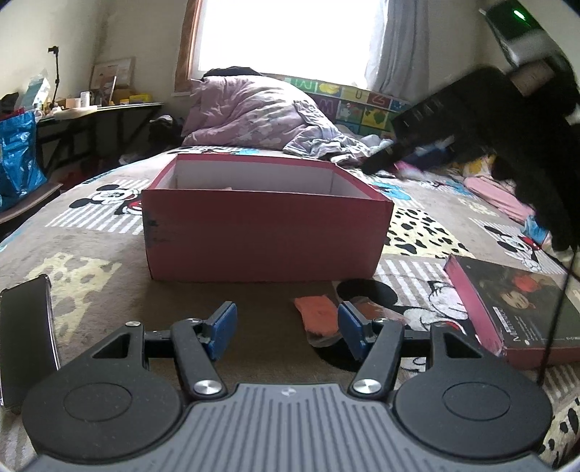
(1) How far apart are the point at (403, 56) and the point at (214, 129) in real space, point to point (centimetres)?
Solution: 134.6 centimetres.
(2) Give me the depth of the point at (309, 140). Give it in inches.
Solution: 45.5 inches.
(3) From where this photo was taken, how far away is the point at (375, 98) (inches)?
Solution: 61.6 inches.
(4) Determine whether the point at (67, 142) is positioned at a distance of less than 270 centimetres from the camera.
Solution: Yes.
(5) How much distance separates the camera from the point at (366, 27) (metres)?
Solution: 1.366 metres.
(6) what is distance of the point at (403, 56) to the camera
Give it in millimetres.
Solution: 1382 millimetres.
